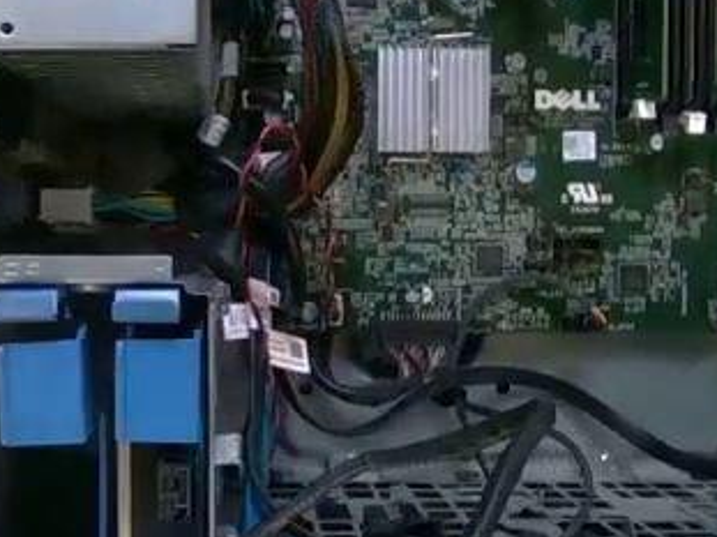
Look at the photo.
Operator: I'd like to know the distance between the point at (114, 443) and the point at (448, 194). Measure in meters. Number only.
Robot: 0.177
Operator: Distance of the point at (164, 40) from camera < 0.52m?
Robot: Yes.
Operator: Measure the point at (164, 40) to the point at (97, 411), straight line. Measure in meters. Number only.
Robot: 0.097
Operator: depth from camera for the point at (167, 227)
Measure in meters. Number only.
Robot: 0.302
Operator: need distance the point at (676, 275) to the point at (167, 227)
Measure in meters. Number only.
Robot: 0.209
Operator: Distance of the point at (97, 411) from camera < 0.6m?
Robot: Yes.
